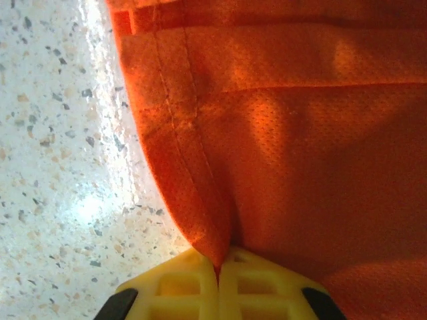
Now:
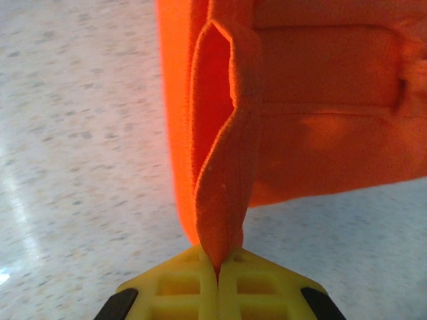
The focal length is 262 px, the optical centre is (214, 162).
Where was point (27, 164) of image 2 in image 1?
[12, 185]
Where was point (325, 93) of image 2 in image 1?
out of view
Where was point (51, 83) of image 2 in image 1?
[50, 20]
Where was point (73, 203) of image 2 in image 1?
[89, 264]
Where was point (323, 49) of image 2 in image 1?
out of view
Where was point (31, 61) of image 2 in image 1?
out of view
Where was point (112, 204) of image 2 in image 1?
hidden
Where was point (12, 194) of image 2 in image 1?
out of view
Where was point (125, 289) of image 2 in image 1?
on the gripper
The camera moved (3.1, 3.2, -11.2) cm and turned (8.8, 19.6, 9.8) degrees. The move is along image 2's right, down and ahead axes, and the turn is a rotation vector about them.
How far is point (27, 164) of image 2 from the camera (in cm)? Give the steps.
Same point in image 1: (12, 185)
Lens distortion: small
Without the rotation = (12, 185) rotated by (-8.8, -19.6, -9.8) degrees = (-194, 311)
Parallax in x = -194 - 27 = -221 px
Pixels from centre = -194 - 214 = -408 px
Depth = (focal length * move right - pixels from centre * move ahead) / parallax = (262 * 3.1 - (-408) * (-11.2)) / (-221) = (812.2 - 4569.6) / (-221) = -3757.4 / (-221) = 17.0 cm
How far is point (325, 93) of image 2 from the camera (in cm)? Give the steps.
Same point in image 1: out of view, so can't triangulate
Estimated depth: about 23.6 cm
